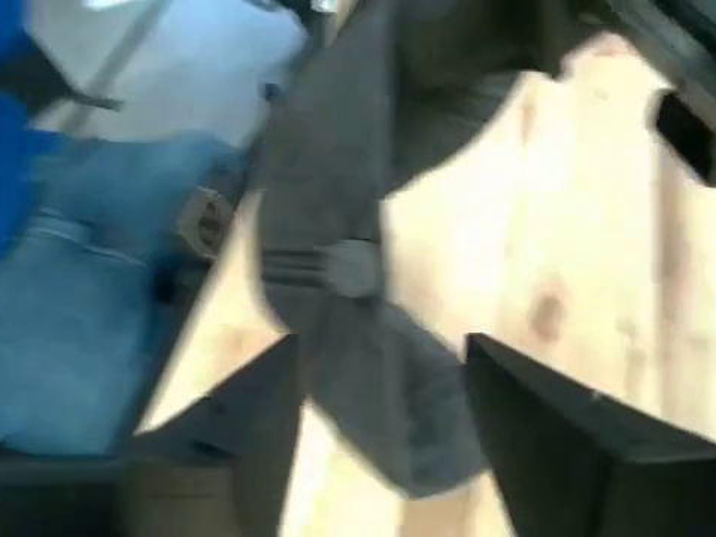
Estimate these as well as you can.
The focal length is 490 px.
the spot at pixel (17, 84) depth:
1.805 metres
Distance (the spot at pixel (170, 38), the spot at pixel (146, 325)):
1.975 metres
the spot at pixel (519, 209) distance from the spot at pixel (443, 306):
0.098 metres
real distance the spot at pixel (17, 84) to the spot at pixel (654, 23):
2.276 metres
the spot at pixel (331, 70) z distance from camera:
0.144 metres
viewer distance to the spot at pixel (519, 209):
0.366 metres
